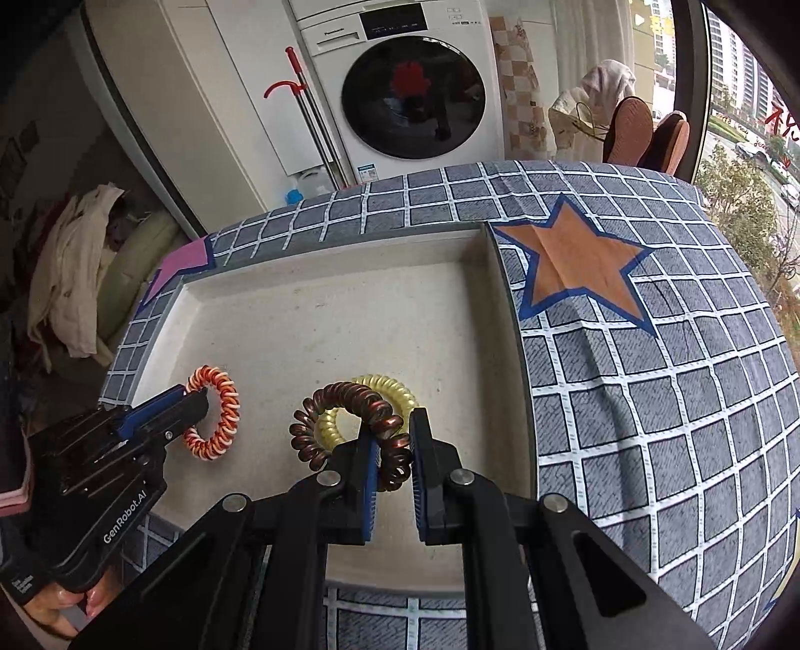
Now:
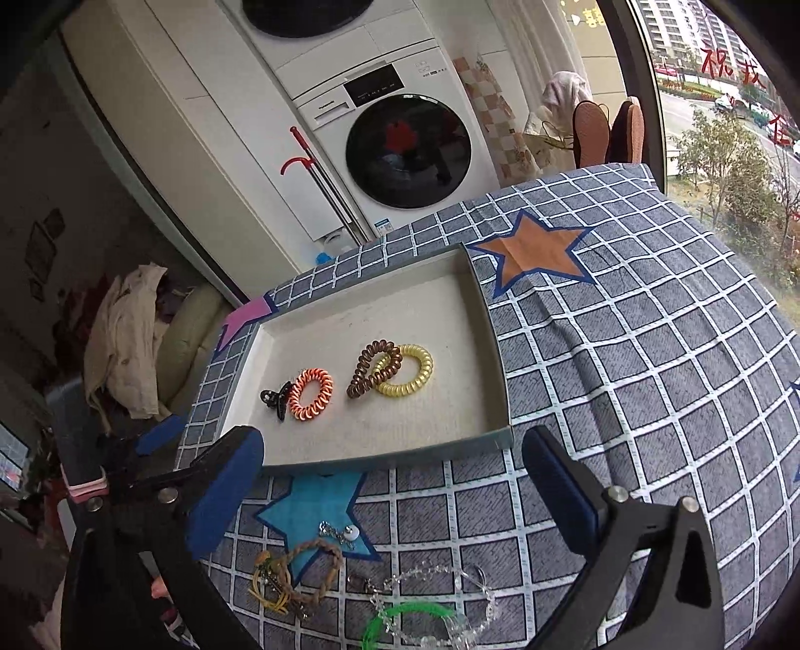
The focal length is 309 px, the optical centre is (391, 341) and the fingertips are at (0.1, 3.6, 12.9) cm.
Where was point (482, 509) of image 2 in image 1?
[453, 642]
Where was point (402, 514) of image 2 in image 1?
[344, 627]
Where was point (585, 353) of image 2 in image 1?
[636, 452]
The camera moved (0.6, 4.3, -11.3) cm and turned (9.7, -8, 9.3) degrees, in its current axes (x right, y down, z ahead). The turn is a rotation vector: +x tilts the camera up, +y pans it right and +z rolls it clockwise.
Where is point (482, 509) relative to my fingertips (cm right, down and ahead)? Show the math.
Match in image 1: (453, 642)
Lens distortion: too large to triangulate
Depth ≈ 17.4 cm
Right of the camera ≈ 5.9 cm
Down from the camera ≈ 11.0 cm
Offset = (right, down, depth) - fingertips = (5.9, 11.0, 17.4) - (0.1, 3.6, 12.9) = (5.8, 7.4, 4.5) cm
Between the fingers? no
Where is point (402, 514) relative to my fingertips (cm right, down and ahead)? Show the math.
Match in image 1: (344, 627)
Lens distortion: too large to triangulate
Depth ≈ 19.4 cm
Right of the camera ≈ 0.8 cm
Down from the camera ≈ 12.3 cm
Offset = (right, down, depth) - fingertips = (0.8, 12.3, 19.4) - (0.1, 3.6, 12.9) = (0.7, 8.7, 6.5) cm
Between the fingers? no
